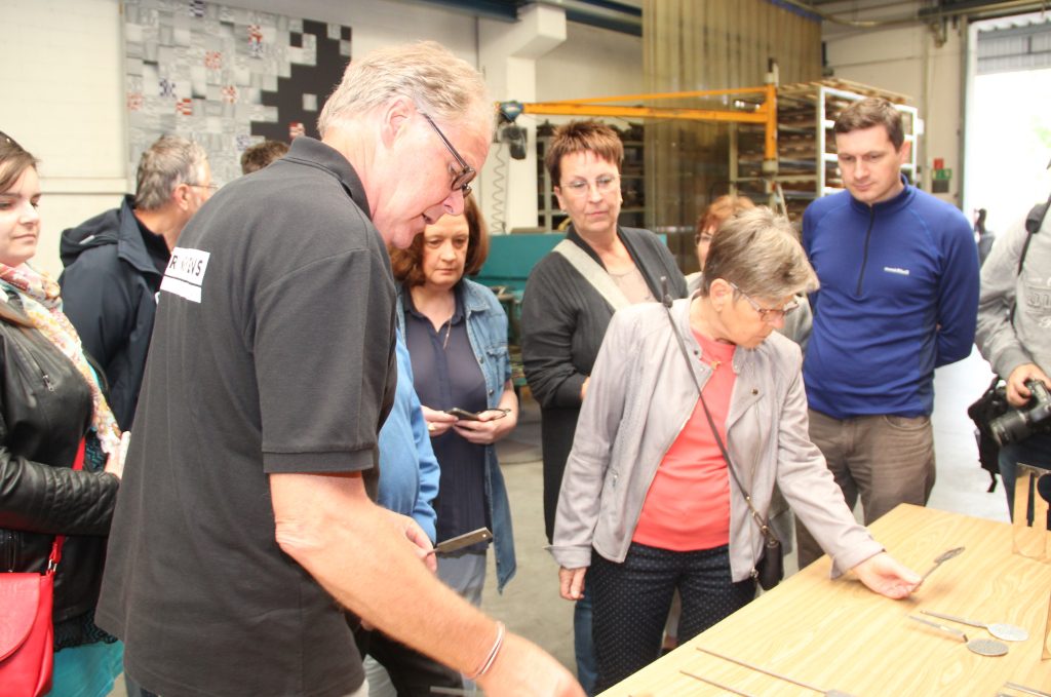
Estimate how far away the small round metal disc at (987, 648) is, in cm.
149.1
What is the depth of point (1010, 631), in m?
1.551
